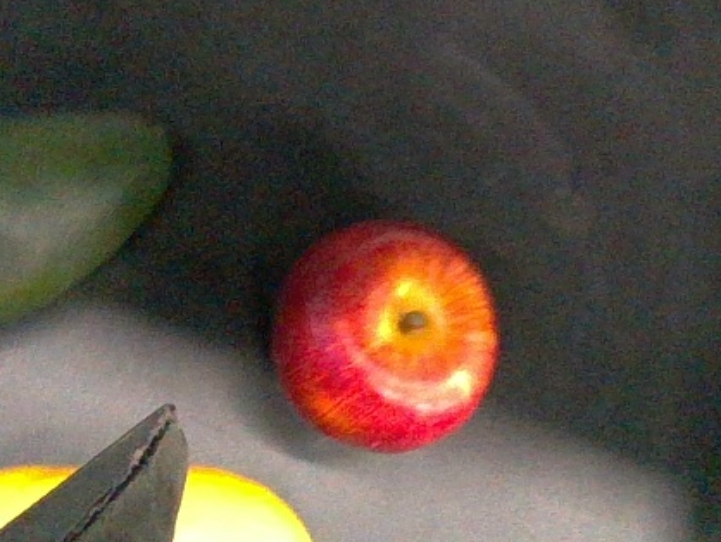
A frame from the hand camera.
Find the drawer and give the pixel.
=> not in the image
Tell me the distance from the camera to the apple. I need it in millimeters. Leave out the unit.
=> 219
